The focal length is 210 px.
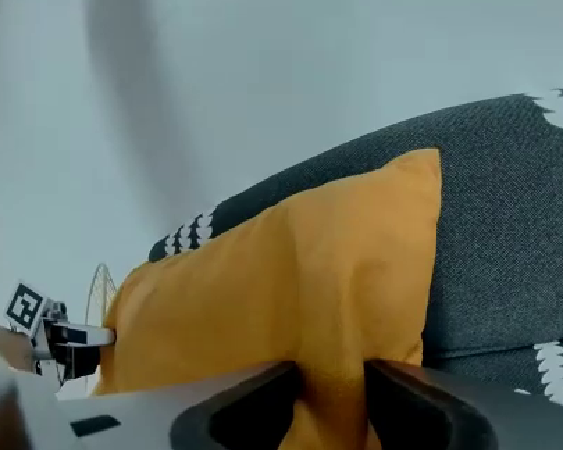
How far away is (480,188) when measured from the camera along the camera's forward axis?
132mm

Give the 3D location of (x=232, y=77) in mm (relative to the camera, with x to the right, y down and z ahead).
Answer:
(-67, -182, 243)

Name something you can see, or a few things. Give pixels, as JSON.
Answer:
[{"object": "fabric", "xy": [282, 282]}]

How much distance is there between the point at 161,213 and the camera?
0.431 metres

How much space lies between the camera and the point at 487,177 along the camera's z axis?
127mm

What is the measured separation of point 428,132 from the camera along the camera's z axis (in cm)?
16.0

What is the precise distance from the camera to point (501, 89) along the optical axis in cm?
12.3

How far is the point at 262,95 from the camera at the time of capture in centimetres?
24.1

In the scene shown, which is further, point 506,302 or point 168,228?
point 168,228

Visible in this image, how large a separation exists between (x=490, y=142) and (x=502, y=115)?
33 millimetres

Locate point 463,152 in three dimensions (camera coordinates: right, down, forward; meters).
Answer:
(0.154, -0.072, 0.139)

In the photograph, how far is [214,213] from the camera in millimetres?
322

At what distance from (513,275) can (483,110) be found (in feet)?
0.557

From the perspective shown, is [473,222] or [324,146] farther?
[324,146]

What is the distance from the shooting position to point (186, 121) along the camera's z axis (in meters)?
0.305

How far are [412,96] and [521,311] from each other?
274 millimetres

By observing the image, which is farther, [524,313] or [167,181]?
[167,181]

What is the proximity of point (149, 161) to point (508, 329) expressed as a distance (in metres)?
0.622
